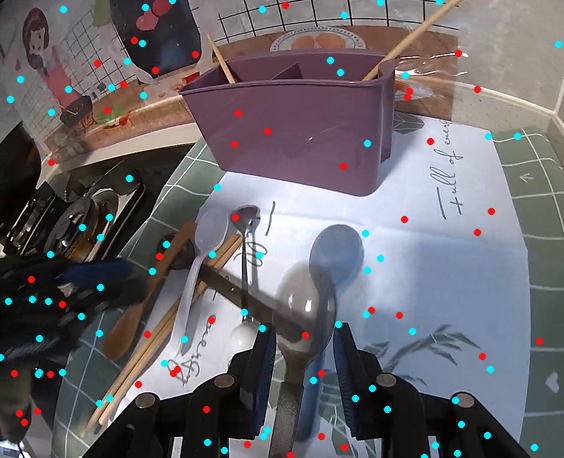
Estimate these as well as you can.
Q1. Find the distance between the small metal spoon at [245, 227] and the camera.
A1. Looking through the camera, the small metal spoon at [245, 227] is about 0.229 m away.

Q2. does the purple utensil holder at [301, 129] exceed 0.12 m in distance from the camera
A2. yes

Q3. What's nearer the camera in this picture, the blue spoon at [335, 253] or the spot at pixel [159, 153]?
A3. Comparing the blue spoon at [335, 253] with the spot at pixel [159, 153], the nearer to the camera is the blue spoon at [335, 253].

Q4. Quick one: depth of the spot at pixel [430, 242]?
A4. The distance from the camera to the spot at pixel [430, 242] is 0.177 m.

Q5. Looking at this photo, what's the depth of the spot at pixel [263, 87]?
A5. From the lens, the spot at pixel [263, 87] is about 0.175 m away.

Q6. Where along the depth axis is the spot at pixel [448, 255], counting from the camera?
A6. The depth of the spot at pixel [448, 255] is 0.166 m.

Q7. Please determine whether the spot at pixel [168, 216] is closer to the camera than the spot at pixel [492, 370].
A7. no

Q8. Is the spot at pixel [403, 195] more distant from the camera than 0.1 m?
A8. yes

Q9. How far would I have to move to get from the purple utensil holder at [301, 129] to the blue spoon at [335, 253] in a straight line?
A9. Measured point to point, the purple utensil holder at [301, 129] and the blue spoon at [335, 253] are 0.097 m apart.

